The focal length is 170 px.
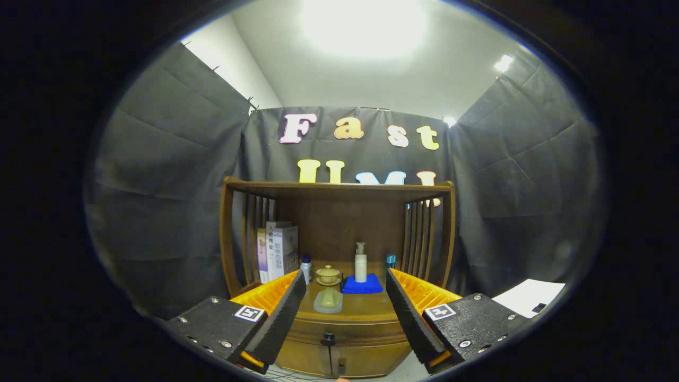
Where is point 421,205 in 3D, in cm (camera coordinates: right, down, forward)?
(24.9, 2.8, 52.1)

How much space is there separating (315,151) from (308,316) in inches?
47.91

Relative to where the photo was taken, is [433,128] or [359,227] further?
[433,128]

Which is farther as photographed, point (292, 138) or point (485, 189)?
point (292, 138)

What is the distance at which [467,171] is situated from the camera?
1039 millimetres

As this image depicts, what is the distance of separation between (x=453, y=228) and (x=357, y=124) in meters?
1.319

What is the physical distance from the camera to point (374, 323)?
31.3cm

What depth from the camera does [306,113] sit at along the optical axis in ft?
4.620

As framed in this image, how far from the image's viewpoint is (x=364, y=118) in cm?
139.3

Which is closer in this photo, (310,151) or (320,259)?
(320,259)

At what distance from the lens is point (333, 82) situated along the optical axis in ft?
7.415

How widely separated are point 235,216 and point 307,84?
2768mm

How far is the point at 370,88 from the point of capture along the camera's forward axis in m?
2.279

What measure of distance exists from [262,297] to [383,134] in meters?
1.472

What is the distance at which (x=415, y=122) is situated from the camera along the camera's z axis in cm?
136.9

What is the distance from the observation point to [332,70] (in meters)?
2.005

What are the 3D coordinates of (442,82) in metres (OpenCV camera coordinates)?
(1.521, -2.046, 1.740)

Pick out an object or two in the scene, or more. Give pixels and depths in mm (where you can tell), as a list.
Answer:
- desk (366, 307): 396 mm
- shut brown wooden drawer (347, 329)
- pale soap dish (328, 300): 383 mm
